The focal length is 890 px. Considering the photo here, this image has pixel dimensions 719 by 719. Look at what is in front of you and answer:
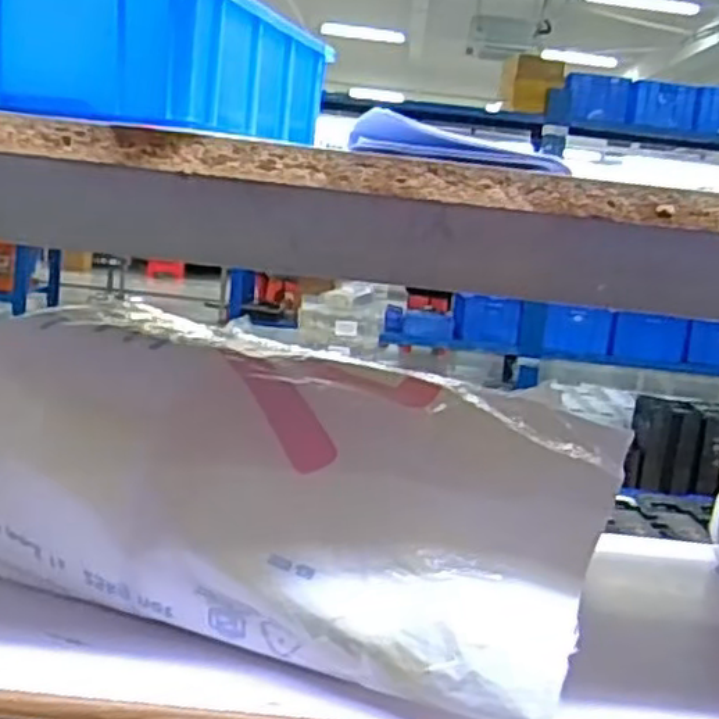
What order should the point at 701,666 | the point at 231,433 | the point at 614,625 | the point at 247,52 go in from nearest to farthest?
the point at 247,52 → the point at 231,433 → the point at 701,666 → the point at 614,625

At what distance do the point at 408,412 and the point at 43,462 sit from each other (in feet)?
0.665

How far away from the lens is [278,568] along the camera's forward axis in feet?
1.460

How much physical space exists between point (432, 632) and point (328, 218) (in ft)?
0.648

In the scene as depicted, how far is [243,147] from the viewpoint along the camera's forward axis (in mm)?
340

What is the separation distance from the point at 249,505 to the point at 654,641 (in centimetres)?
36.8

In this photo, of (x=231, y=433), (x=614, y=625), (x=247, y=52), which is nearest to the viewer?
(x=247, y=52)

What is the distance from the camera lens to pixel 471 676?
0.411m

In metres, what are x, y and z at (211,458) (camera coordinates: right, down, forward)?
(-0.077, 0.052, 0.473)

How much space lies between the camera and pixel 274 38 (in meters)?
0.445

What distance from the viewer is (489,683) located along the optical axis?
407 mm

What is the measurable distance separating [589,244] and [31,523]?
345 millimetres

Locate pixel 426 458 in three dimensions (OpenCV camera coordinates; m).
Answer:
(0.036, 0.052, 0.469)

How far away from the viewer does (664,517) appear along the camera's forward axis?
1.010 metres

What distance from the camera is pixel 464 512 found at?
449 mm

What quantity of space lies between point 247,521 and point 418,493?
0.088 m

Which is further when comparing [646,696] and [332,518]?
[646,696]

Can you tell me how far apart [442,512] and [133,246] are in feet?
0.648

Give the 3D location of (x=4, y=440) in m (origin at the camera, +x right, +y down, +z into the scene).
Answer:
(-0.199, 0.045, 0.512)

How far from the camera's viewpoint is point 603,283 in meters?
0.377

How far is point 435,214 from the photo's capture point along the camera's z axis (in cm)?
37.7

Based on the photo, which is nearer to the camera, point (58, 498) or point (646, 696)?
point (58, 498)
